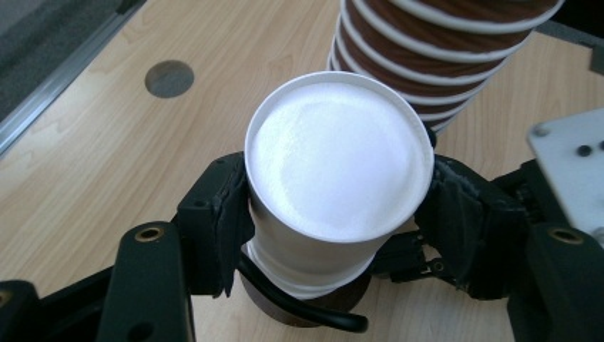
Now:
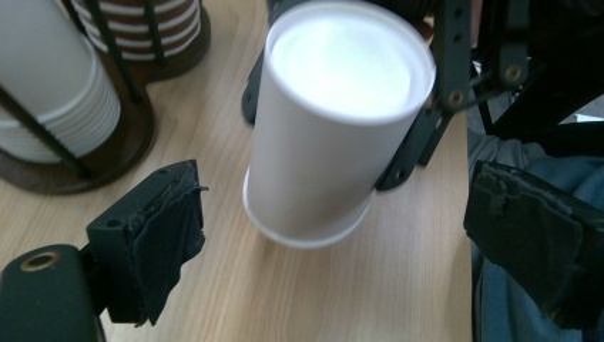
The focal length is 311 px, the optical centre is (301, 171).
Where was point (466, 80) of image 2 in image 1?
moved
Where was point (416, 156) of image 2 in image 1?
on the gripper
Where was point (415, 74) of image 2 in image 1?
moved
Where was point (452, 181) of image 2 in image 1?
out of view
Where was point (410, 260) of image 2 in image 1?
out of view
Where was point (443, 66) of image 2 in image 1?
moved
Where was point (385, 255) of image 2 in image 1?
out of view
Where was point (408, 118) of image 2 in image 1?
moved
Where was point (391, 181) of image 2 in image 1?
on the gripper
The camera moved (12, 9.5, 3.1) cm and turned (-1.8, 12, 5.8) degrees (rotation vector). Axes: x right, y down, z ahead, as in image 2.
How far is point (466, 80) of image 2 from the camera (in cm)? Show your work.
Match in image 1: it moved, so can't triangulate
Estimated depth ≈ 12.2 cm
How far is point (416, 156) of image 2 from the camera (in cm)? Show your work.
Match in image 1: it moves with the camera, so can't triangulate
Estimated depth ≈ 12.6 cm
